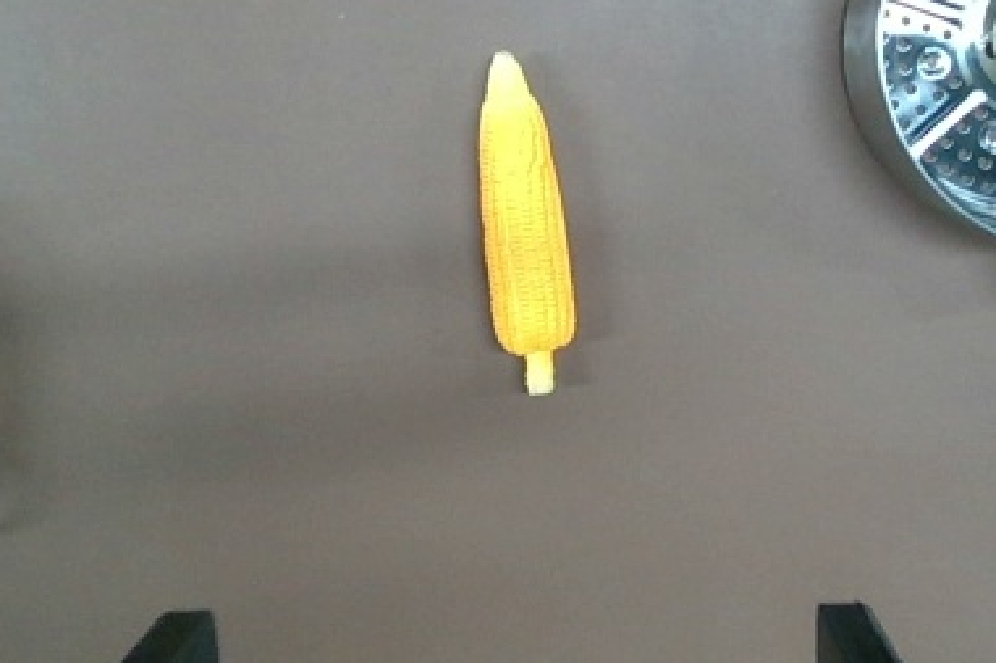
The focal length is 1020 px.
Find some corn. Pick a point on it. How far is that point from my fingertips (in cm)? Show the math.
Where the fingertips would meet: at (521, 622), depth ≈ 16.4 cm
Corn: at (528, 239), depth ≈ 59.4 cm
Forward = object depth - fingertip depth = 59.4 - 16.4 = 43.0 cm
Right of the fingertips ≈ -2.4 cm
Down from the fingertips ≈ -6.8 cm
Straight-line distance = √(forward² + right² + down²) = √(43.0² + (-2.4)² + (-6.8)²) = 43.6 cm
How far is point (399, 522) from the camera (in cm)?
67.3
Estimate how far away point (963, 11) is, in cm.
60.5
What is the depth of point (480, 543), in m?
0.68
